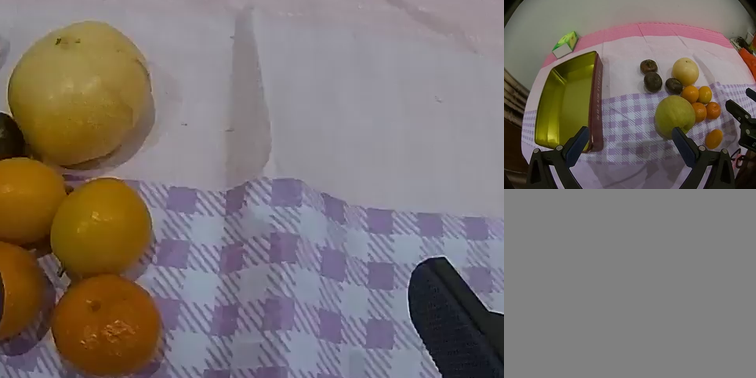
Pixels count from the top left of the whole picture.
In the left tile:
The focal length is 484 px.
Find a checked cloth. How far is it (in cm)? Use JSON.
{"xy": [366, 322], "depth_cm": 17.1}
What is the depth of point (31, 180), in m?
0.18
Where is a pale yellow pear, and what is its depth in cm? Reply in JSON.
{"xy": [79, 92], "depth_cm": 18.7}
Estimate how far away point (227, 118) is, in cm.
22.9
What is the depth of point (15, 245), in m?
0.17
